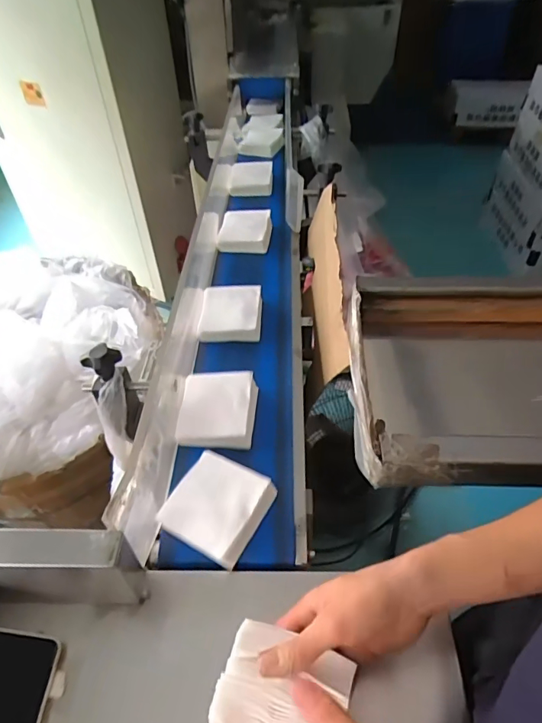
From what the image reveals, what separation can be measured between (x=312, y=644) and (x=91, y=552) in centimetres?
19.8

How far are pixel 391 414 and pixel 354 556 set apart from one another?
423 mm

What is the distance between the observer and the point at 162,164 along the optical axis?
1639mm

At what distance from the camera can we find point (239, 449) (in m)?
0.578

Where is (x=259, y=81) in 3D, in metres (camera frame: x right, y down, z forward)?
(-0.030, -0.751, 1.257)

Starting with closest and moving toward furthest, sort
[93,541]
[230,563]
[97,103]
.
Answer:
[93,541], [230,563], [97,103]

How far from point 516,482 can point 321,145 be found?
0.917m

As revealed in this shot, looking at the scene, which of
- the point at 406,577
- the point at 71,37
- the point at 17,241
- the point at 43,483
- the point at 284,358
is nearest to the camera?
the point at 406,577

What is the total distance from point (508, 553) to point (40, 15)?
5.524ft

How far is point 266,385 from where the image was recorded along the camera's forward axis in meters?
0.649

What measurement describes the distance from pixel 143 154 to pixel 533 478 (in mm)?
1535

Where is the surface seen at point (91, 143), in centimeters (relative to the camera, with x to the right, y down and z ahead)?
(-61.7, -74.8, 160.6)

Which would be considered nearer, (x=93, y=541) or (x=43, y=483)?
(x=93, y=541)

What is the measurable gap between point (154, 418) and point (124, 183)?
1.347m

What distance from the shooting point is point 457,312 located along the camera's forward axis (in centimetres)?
65.8

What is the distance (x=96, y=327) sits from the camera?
3.080ft

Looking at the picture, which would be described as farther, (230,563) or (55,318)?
(55,318)

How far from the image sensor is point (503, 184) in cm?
206.0

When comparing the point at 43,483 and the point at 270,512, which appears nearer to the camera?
the point at 270,512

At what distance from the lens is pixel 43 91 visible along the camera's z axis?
153.4cm

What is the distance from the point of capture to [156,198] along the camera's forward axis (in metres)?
1.712

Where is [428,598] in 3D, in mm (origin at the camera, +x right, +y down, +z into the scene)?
(121, 181, 358)

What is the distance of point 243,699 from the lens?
13.23 inches
